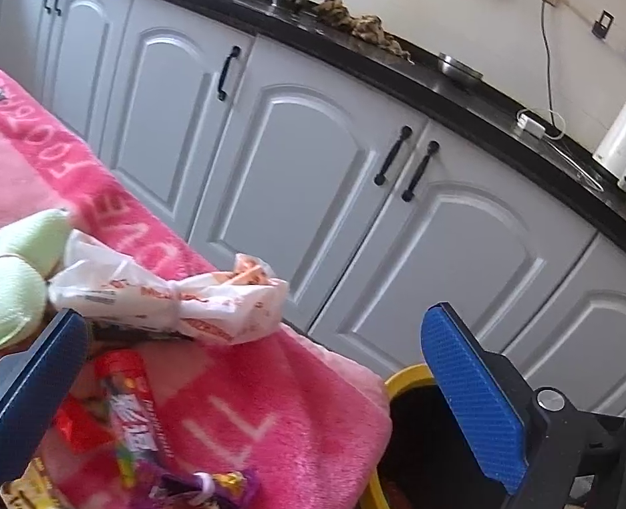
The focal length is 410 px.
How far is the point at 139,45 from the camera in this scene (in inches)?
35.01

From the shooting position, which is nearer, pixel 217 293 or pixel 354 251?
pixel 217 293

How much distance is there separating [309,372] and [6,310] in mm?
232

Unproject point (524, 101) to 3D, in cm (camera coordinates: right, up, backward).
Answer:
(66.0, 43.1, -106.8)

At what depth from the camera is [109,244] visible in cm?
34.1

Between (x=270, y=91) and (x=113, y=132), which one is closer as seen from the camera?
(x=270, y=91)

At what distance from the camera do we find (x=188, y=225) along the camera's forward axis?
105.5cm

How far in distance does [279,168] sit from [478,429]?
824 mm

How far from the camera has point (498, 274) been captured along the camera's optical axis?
2.492 ft

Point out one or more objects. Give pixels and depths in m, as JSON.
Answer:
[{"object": "red tube wrapper", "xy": [132, 419], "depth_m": 0.209}, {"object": "purple wrapper", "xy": [202, 496], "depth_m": 0.191}, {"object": "pink blanket", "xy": [302, 419], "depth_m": 0.284}]

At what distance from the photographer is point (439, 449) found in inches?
20.64

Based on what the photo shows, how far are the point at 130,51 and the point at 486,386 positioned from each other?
111.8cm

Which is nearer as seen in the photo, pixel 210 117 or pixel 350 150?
pixel 350 150

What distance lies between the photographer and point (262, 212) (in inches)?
36.88

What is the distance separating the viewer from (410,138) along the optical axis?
72.8 cm

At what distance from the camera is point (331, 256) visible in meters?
0.905

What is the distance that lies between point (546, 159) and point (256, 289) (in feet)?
1.945

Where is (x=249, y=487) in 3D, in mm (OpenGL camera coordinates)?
(-34, -148, -229)
